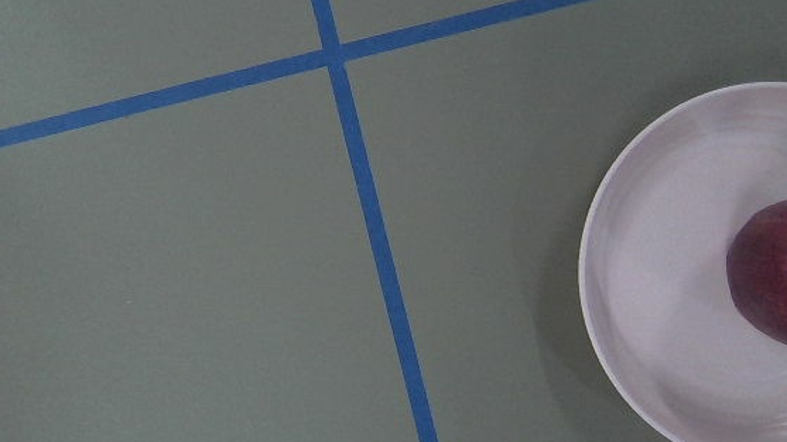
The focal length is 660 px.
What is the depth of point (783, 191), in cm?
35.6
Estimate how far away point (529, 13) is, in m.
0.371
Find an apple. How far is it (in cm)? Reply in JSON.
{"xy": [765, 252], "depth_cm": 31.1}
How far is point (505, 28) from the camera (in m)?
0.371
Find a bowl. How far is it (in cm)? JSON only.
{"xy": [708, 379], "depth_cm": 35.4}
